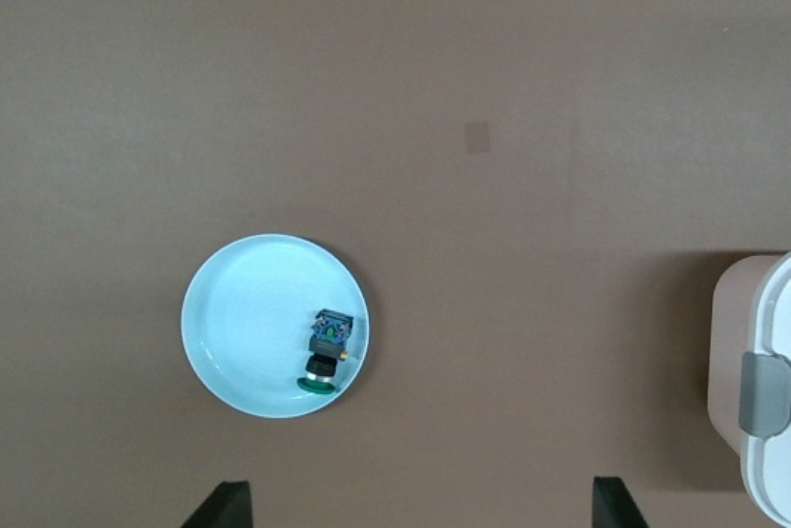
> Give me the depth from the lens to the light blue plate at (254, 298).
57.4 cm
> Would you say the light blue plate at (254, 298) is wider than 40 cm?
no
